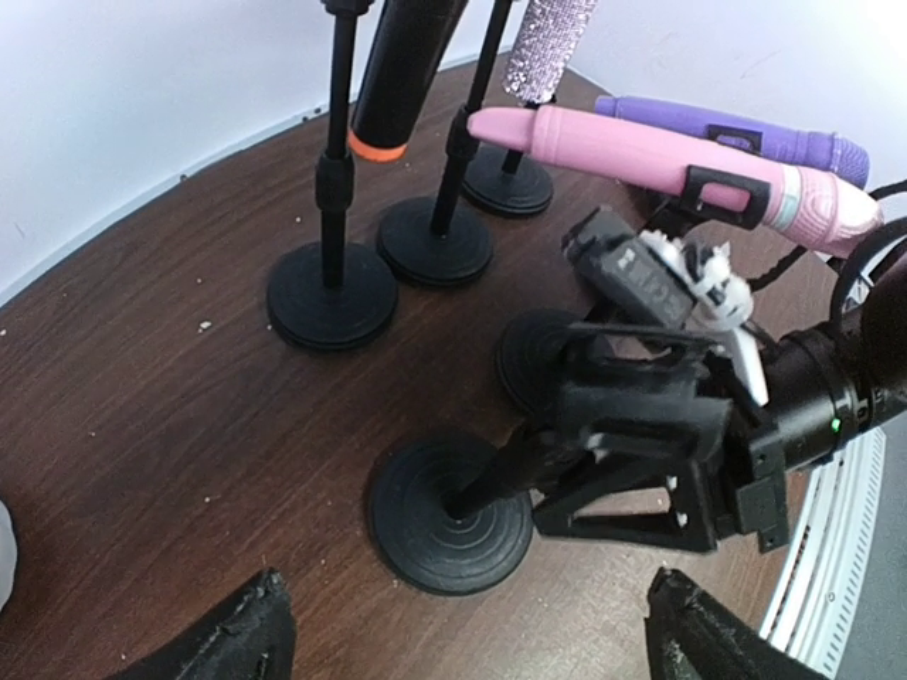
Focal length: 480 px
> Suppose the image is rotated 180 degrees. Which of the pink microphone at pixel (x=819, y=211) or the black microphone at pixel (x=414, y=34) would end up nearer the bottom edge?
The black microphone
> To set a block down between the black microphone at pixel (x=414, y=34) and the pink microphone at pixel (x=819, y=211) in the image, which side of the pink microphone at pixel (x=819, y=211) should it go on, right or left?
Left
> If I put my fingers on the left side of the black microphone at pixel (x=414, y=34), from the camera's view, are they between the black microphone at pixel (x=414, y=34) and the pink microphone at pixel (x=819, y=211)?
No
